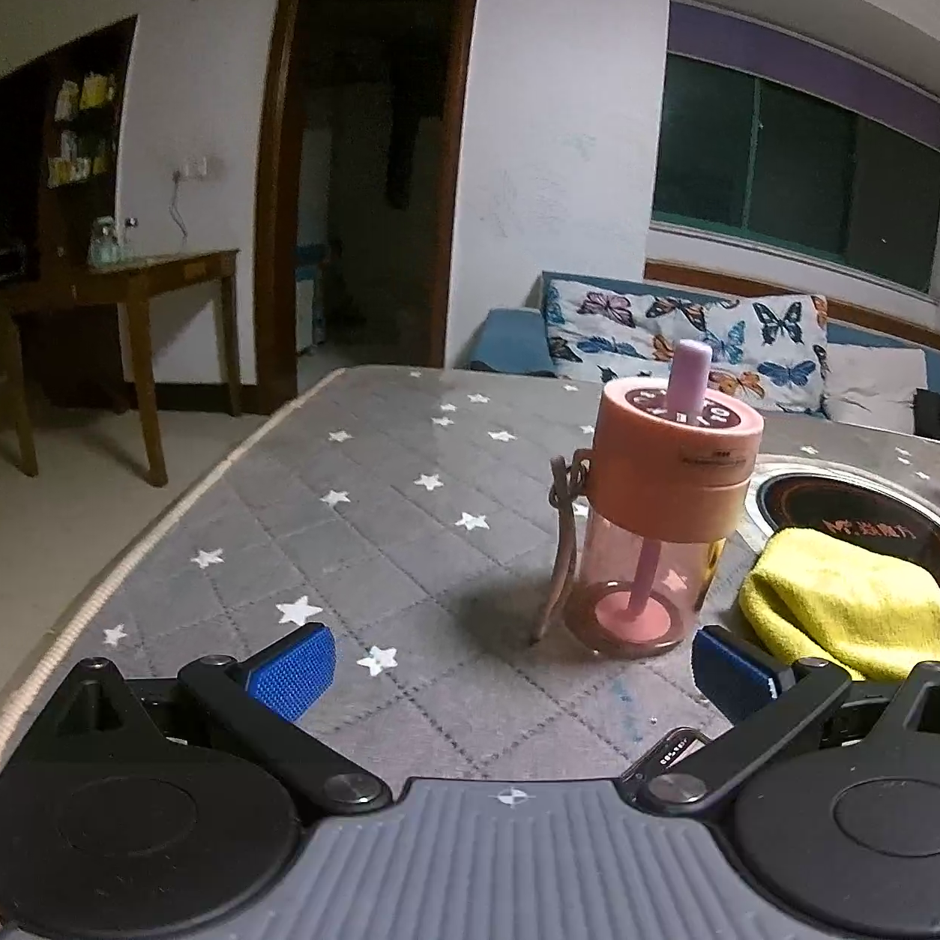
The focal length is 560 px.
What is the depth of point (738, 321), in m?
1.953
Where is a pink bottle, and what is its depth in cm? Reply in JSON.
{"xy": [676, 447], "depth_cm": 23.4}
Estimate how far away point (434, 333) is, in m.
2.262
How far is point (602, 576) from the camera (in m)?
0.283
